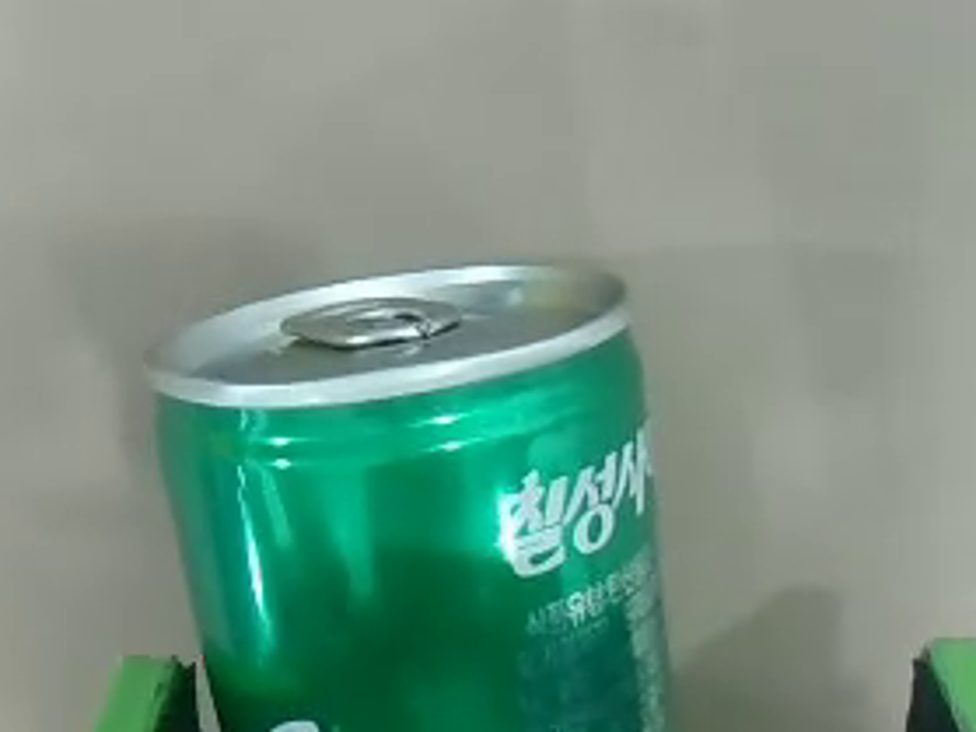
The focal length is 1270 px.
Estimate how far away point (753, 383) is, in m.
0.153
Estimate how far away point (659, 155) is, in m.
0.148
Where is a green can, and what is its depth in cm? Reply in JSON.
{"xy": [411, 485], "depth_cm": 11.2}
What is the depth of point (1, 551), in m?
0.166
